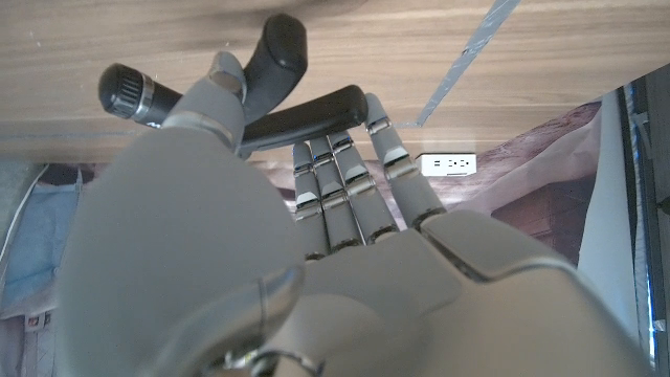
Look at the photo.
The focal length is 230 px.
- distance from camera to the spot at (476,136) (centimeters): 48.8
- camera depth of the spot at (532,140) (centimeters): 56.6
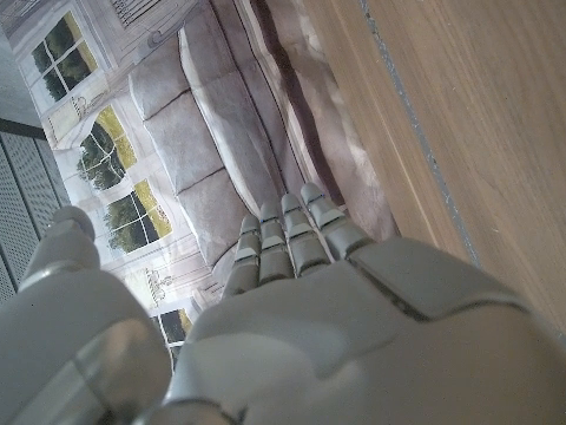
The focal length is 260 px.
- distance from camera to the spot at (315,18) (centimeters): 58.5
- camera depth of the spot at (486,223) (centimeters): 31.3
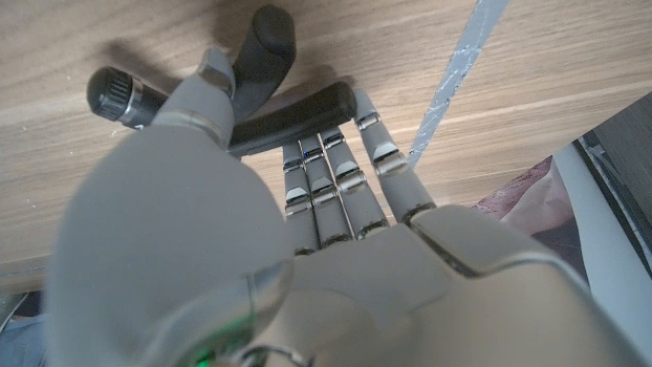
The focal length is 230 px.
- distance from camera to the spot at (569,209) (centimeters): 54.4
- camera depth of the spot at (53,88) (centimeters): 13.5
